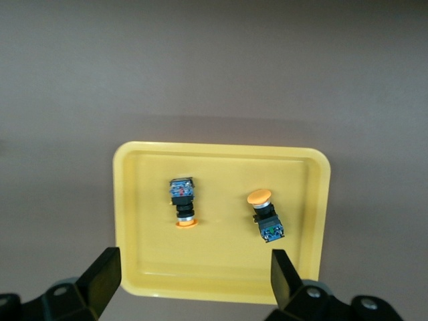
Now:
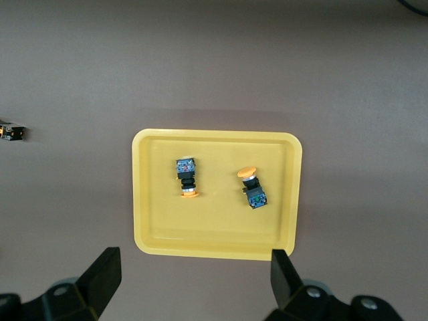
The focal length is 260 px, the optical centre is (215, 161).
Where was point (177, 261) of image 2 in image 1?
[171, 302]
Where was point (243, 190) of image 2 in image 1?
[254, 218]
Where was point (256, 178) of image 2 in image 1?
[271, 204]
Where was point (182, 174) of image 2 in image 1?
[177, 199]
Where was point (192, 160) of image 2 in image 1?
[190, 181]
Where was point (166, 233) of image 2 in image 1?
[157, 268]
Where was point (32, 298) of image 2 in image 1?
on the gripper
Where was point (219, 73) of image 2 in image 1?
[226, 71]
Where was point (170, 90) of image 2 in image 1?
[162, 91]
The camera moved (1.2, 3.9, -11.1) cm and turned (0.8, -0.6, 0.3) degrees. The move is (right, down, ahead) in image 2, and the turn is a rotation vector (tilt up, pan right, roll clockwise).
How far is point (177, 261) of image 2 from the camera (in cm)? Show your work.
Same point in image 1: (171, 302)
Lens distortion: small
Corrected for the turn = (171, 302) rotated by (-0.8, 0.6, -0.3) degrees = (174, 307)
Disparity in y = 307 - 261 = 46 px
Pixels from centre = 307 - 161 = 146 px
Depth = (focal length * move down - pixels from centre * move ahead) / disparity = (260 * 3.9 - 146 * (-11.1)) / 46 = (1014 - (-1620.6)) / 46 = 2634.6 / 46 = 57.3 cm
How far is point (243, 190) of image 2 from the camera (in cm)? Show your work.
Same point in image 1: (254, 218)
Lens distortion: small
Corrected for the turn = (254, 218) rotated by (-0.8, 0.6, -0.3) degrees = (257, 222)
Disparity in y = 222 - 190 = 32 px
Pixels from centre = 222 - 161 = 61 px
Depth = (focal length * move down - pixels from centre * move ahead) / disparity = (260 * 3.9 - 61 * (-11.1)) / 32 = (1014 - (-677.1)) / 32 = 1691.1 / 32 = 52.8 cm
